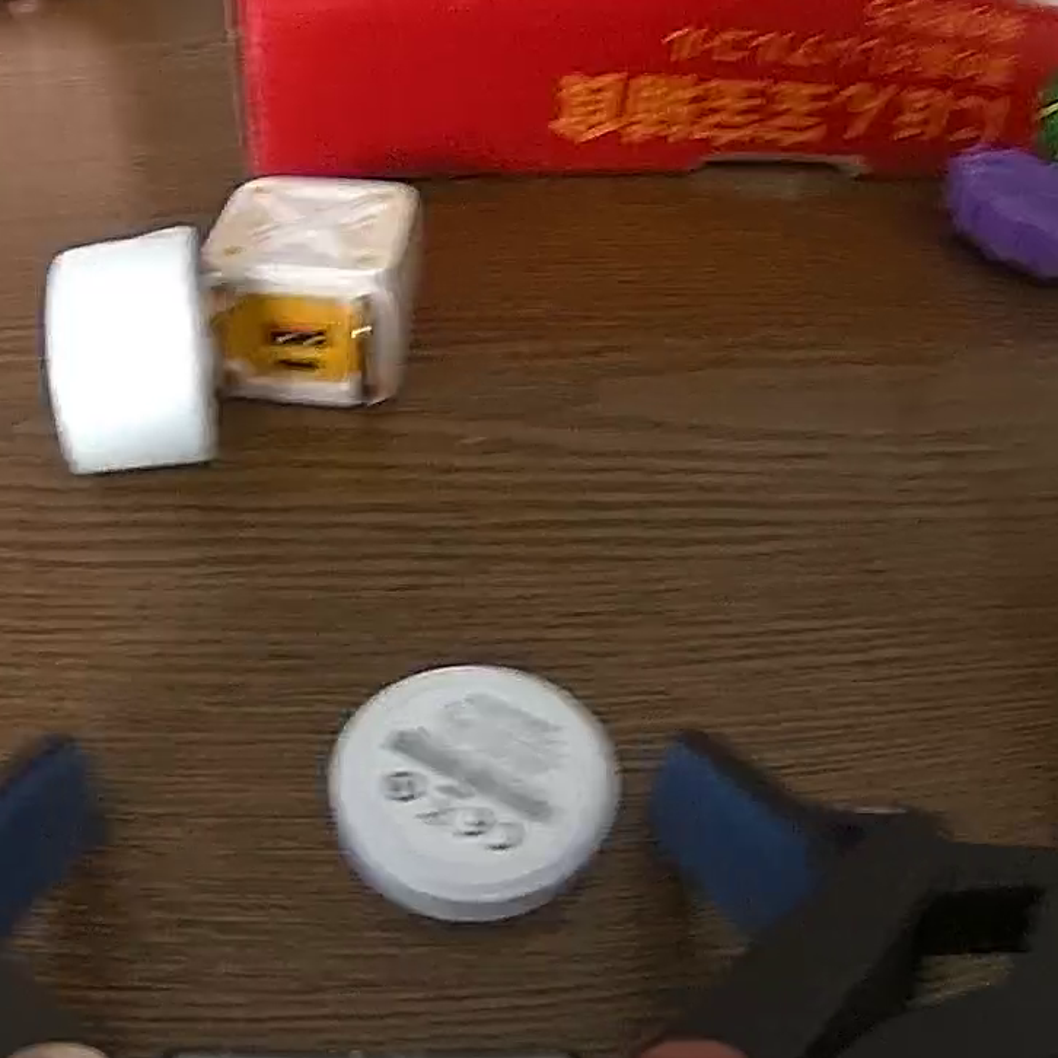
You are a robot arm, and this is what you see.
d(the box located at (606, 32), the white tape roll located at (130, 354)) - 7 inches.
the box located at (606, 32) vs the white cap located at (469, 781) farther - The box.
width of the white tape roll located at (130, 354) in scene - 1 inch.
